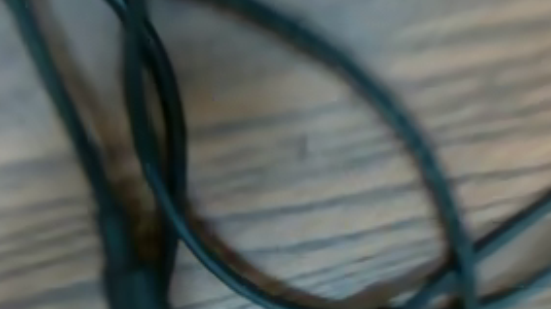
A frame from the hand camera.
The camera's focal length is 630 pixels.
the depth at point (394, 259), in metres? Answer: approximately 0.157 metres
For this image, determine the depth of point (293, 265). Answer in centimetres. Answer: approximately 15.5 centimetres
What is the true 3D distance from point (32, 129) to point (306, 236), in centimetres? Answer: approximately 6.6 centimetres
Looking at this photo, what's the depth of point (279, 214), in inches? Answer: approximately 6.0 inches
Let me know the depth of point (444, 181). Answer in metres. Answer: approximately 0.154 metres
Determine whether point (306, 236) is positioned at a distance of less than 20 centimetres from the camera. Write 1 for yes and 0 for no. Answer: 1
